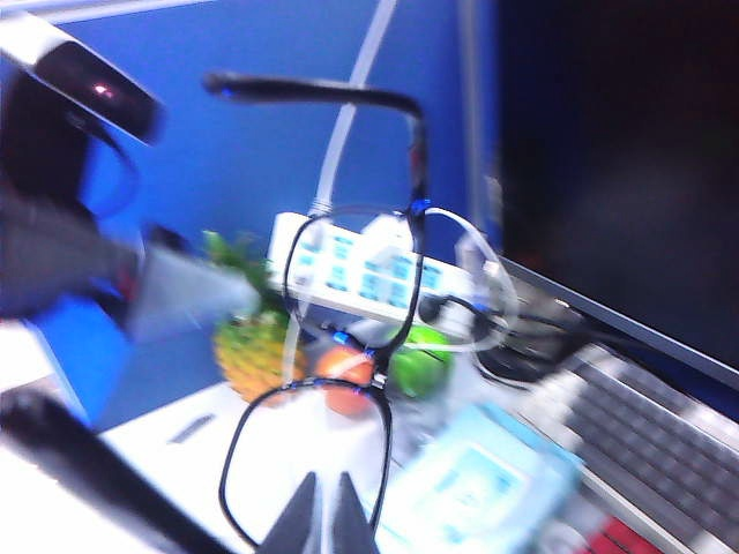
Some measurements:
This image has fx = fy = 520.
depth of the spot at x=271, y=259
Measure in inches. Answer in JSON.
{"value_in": 23.8}
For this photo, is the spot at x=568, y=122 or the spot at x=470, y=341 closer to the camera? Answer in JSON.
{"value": "spot at x=568, y=122"}
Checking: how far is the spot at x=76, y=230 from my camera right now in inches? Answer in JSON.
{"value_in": 7.2}
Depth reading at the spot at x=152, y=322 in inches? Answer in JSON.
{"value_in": 10.1}
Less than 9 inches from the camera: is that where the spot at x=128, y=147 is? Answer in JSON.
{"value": false}
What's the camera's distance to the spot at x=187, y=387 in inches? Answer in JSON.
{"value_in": 26.5}
